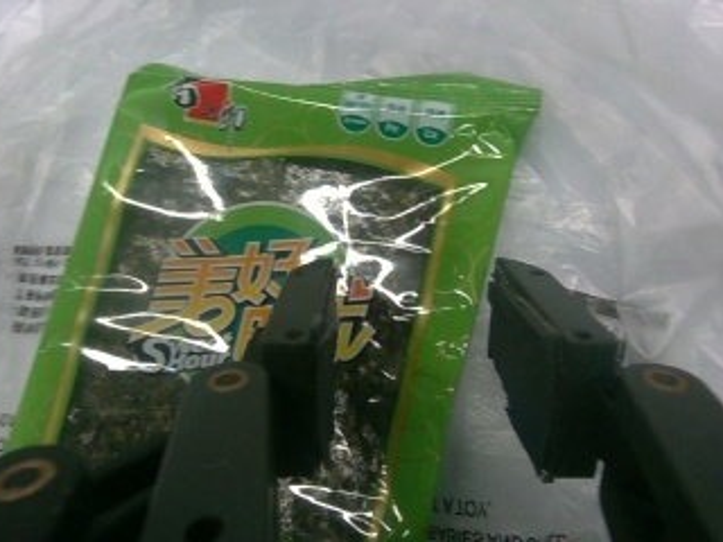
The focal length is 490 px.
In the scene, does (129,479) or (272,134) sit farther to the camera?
(272,134)

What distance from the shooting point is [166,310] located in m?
0.123

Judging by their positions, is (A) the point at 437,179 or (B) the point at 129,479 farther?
(A) the point at 437,179

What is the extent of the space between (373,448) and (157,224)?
0.078 m

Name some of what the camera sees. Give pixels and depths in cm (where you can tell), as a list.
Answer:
- green seaweed snack packet (267, 226): 12.5 cm
- crumpled clear plastic bag (685, 136)

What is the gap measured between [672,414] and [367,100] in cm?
9.6

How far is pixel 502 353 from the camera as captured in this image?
0.089m

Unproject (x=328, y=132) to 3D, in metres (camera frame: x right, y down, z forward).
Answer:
(-0.008, -0.035, 0.125)

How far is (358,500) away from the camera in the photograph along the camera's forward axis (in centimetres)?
10.8

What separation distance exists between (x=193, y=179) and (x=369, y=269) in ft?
0.172

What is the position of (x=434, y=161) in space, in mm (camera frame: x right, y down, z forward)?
(18, -27, 119)

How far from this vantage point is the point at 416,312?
0.115m

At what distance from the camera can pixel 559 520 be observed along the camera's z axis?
0.106m

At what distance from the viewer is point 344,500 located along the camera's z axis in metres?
0.108

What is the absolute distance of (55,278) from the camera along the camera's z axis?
0.497ft

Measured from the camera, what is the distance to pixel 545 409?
72 mm

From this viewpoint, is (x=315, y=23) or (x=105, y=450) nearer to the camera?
(x=105, y=450)

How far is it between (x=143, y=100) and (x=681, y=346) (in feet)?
0.492
